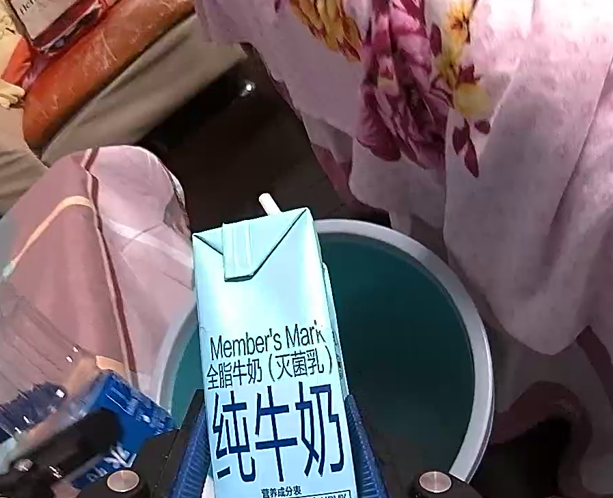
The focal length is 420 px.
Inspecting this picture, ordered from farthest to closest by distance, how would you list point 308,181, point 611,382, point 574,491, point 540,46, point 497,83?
1. point 308,181
2. point 574,491
3. point 611,382
4. point 497,83
5. point 540,46

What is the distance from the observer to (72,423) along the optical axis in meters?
0.141

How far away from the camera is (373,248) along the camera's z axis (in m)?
0.289

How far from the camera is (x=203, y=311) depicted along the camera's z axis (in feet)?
0.379

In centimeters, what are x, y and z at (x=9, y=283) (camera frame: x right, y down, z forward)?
(-31.5, 2.8, 36.7)

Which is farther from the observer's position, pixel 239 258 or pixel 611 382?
pixel 611 382

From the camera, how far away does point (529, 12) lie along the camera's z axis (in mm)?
157

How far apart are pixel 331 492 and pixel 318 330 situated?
4.3 centimetres

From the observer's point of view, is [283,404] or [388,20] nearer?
[283,404]

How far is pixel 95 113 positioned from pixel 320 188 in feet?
2.124

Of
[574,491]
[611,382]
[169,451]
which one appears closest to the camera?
[169,451]

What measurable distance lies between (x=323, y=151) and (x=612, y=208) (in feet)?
1.456

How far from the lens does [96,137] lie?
105.3cm

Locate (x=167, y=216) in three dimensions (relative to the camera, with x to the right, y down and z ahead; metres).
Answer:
(-0.194, -0.049, 0.570)

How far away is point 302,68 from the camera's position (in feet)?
1.280

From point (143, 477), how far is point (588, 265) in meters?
0.178

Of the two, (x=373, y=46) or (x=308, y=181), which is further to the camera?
(x=308, y=181)

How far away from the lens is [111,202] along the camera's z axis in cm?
44.9

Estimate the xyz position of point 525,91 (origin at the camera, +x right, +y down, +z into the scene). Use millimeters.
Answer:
(92, -69, 152)

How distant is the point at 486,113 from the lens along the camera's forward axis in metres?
0.178

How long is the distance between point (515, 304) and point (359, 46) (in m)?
0.200

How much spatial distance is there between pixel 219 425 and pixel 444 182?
224 mm

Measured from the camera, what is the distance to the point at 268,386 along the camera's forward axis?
10.4 cm
